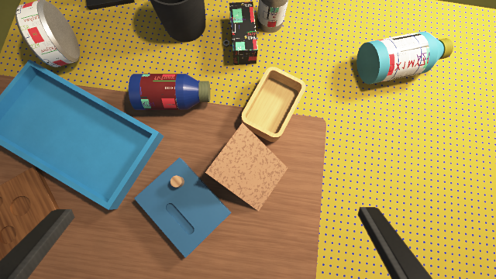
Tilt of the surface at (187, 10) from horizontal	89°
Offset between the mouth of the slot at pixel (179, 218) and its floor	0.5 cm
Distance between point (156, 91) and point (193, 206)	16.0 cm
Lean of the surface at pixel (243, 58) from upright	0°
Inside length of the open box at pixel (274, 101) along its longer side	8.5 cm
